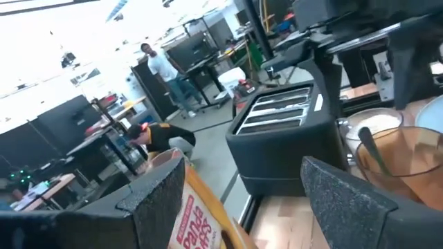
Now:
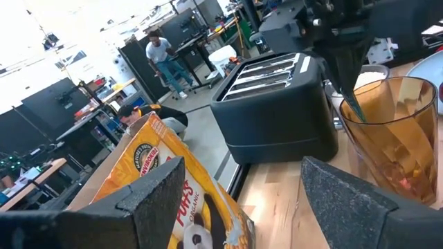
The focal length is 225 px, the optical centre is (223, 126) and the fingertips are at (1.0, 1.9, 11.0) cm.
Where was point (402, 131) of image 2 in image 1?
[418, 184]
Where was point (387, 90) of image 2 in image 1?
[403, 137]
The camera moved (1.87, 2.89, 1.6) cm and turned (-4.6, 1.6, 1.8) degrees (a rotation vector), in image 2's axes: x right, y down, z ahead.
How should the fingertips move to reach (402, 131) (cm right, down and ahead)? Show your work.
Same point in image 1: (418, 184)
Lens distortion: small
Without the rotation = (418, 184) rotated by (4.6, -1.6, -1.8) degrees = (406, 158)
Parallax in y = 158 - 131 = 27 px
Pixels from centre = 158 - 126 = 32 px
Depth = (focal length * move down - pixels from centre * move ahead) / parallax = (225 * 2.89 - 32 * 1.6) / 27 = (650.25 - 51.2) / 27 = 599.05 / 27 = 22.2 cm
Right of the camera ≈ 17.9 cm
Down from the camera ≈ 0.5 cm
Offset = (right, down, depth) - fingertips = (17.9, 0.5, 22.2) - (1.0, 1.9, 11.0) = (16.9, -1.4, 11.2) cm
Between the fingers? no
